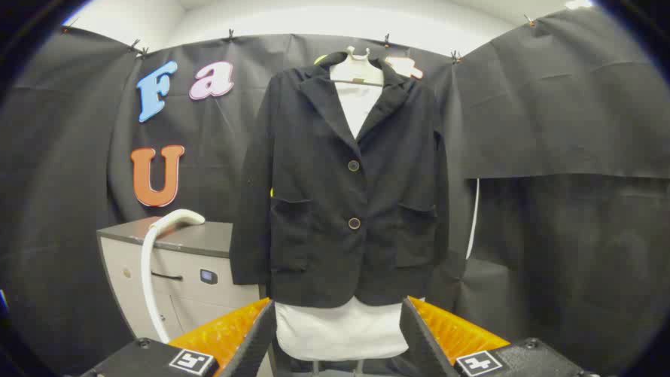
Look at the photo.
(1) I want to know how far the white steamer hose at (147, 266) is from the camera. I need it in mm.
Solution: 377
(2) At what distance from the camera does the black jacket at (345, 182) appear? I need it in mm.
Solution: 480
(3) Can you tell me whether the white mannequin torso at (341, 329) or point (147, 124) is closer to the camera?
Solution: white mannequin torso at (341, 329)
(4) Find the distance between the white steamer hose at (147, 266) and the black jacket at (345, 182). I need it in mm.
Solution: 484
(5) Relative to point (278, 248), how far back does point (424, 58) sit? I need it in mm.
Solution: 615
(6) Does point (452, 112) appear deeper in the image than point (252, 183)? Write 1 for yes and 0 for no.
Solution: 1
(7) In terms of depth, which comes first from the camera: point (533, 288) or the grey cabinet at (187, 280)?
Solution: grey cabinet at (187, 280)
